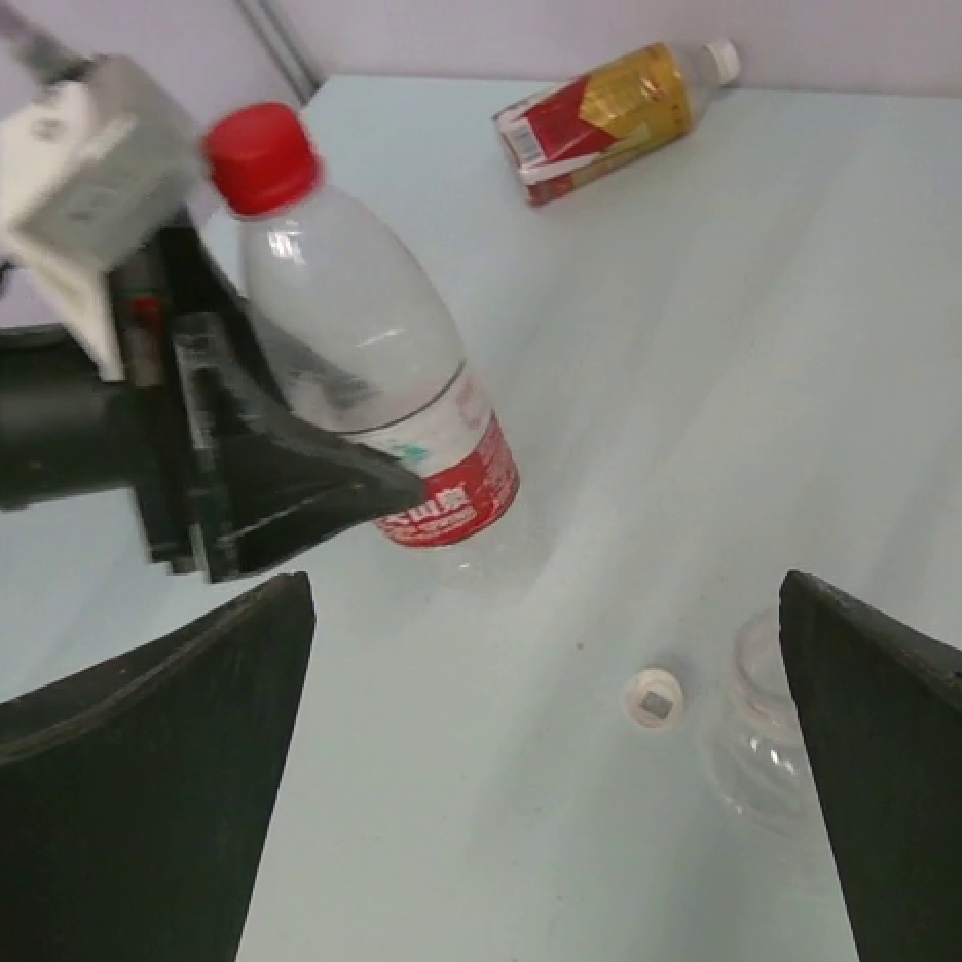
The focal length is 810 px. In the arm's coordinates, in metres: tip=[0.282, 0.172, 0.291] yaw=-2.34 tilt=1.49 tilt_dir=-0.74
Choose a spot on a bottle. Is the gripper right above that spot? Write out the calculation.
Bottle: at (356, 327)
Where the gripper would land: (751, 857)
Error right in the image ≈ -0.090 m
Error up in the image ≈ 0.144 m
Image right, in the arm's axes = (cos(yaw), sin(yaw)) = (cos(-2.34), sin(-2.34)) = (-0.696, -0.718)
Image up, in the arm's axes = (-sin(yaw), cos(yaw)) = (0.718, -0.696)
Move = error right × image right + error up × image up = -0.090 × (-0.696, -0.718) + 0.144 × (0.718, -0.696) = (0.166, -0.036) m
New position = tip + move = (0.282, 0.172) + (0.166, -0.036) = (0.448, 0.136) m
Length of the move = √(0.166² + (-0.036)²) = 0.170 m
Lined up (within 0.02 m)? 0.170 ≥ 0.02, so no
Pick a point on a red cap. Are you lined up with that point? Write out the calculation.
Red cap: at (260, 153)
Where the gripper would land: (751, 857)
Error right in the image ≈ -0.080 m
Error up in the image ≈ 0.145 m
Image right, in the arm's axes = (cos(yaw), sin(yaw)) = (cos(-2.34), sin(-2.34)) = (-0.696, -0.718)
Image up, in the arm's axes = (-sin(yaw), cos(yaw)) = (0.718, -0.696)
Move = error right × image right + error up × image up = -0.080 × (-0.696, -0.718) + 0.145 × (0.718, -0.696) = (0.160, -0.043) m
New position = tip + move = (0.282, 0.172) + (0.160, -0.043) = (0.442, 0.129) m
Length of the move = √(0.160² + (-0.043)²) = 0.166 m
Lined up (within 0.02 m)? 0.166 ≥ 0.02, so no
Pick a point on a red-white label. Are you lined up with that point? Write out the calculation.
Red-white label: at (451, 442)
Where the gripper would land: (751, 857)
Error right in the image ≈ -0.085 m
Error up in the image ≈ 0.143 m
Image right, in the arm's axes = (cos(yaw), sin(yaw)) = (cos(-2.34), sin(-2.34)) = (-0.696, -0.718)
Image up, in the arm's axes = (-sin(yaw), cos(yaw)) = (0.718, -0.696)
Move = error right × image right + error up × image up = -0.085 × (-0.696, -0.718) + 0.143 × (0.718, -0.696) = (0.162, -0.038) m
New position = tip + move = (0.282, 0.172) + (0.162, -0.038) = (0.444, 0.134) m
Length of the move = √(0.162² + (-0.038)²) = 0.166 m
Lined up (within 0.02 m)? 0.166 ≥ 0.02, so no
